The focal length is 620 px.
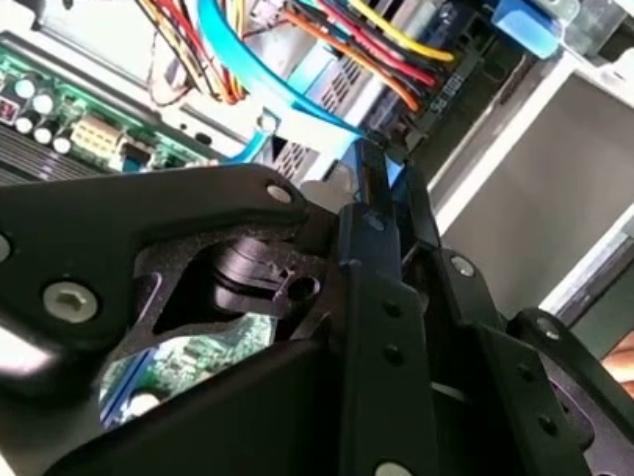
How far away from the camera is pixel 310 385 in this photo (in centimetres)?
8.3

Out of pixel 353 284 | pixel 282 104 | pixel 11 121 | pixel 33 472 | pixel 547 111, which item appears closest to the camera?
pixel 33 472

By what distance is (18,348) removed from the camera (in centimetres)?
6.6

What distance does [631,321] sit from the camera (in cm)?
18.3

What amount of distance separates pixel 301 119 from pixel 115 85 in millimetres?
175

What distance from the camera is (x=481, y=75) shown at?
16.4 centimetres

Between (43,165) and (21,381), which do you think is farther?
(43,165)

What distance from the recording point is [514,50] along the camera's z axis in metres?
0.162

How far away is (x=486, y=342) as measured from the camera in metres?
0.097

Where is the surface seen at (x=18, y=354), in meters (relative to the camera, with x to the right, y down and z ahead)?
(-0.032, 0.012, 0.067)

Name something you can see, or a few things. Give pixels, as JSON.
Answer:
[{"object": "disk", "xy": [390, 171]}]

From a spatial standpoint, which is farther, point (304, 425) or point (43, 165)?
point (43, 165)

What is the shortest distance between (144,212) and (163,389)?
317 mm

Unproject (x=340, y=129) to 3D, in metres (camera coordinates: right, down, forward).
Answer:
(0.006, -0.028, 0.160)

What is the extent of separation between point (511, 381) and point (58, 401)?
0.199ft

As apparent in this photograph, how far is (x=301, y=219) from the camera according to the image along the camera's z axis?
11.2 cm

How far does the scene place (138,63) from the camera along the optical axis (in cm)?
29.7

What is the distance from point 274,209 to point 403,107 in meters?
0.074
